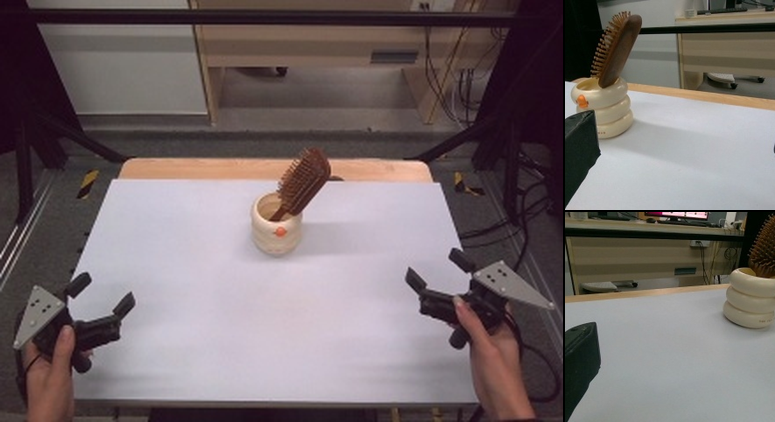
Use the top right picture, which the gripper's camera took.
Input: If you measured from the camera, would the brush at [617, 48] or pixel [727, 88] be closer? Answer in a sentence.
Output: The brush at [617, 48] is closer to the camera.
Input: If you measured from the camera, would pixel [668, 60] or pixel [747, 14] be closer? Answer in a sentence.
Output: Pixel [747, 14] is closer to the camera.
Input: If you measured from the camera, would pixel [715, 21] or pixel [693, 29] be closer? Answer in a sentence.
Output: Pixel [693, 29] is closer to the camera.
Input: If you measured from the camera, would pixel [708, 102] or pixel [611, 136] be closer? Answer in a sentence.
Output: Pixel [611, 136] is closer to the camera.
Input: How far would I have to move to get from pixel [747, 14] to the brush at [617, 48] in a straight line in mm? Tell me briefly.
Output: Around 1201 mm, point to point.
